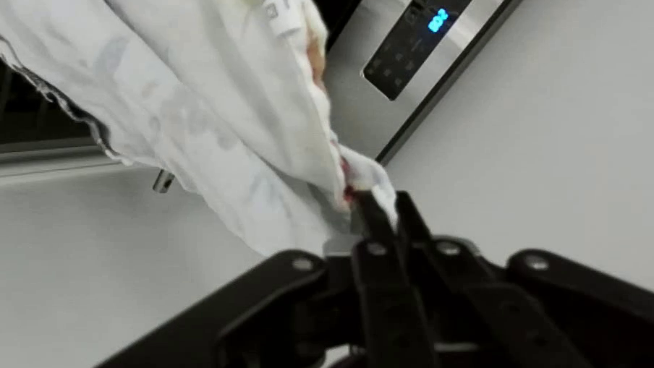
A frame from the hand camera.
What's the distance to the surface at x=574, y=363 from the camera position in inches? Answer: 3.4 inches
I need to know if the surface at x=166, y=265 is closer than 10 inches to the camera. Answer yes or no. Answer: no
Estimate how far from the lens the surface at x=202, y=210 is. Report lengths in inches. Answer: 34.2 inches
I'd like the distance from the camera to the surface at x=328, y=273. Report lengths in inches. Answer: 4.9 inches
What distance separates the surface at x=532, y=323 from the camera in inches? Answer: 3.8 inches
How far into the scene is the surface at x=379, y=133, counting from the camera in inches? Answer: 30.2 inches
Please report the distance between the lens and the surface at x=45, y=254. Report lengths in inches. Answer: 26.5 inches
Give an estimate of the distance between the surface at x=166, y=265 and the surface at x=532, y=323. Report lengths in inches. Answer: 28.3 inches
